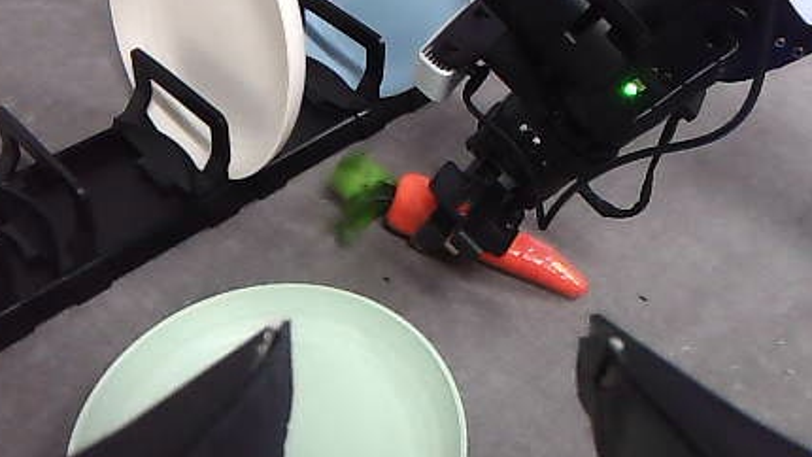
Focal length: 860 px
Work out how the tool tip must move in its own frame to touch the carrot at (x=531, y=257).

Right: 5.9 centimeters, down: 16.8 centimeters, forward: 37.5 centimeters

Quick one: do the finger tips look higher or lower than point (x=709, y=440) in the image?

Higher

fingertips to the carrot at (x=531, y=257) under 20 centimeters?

Nope

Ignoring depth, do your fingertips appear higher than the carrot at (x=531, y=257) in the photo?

Nope

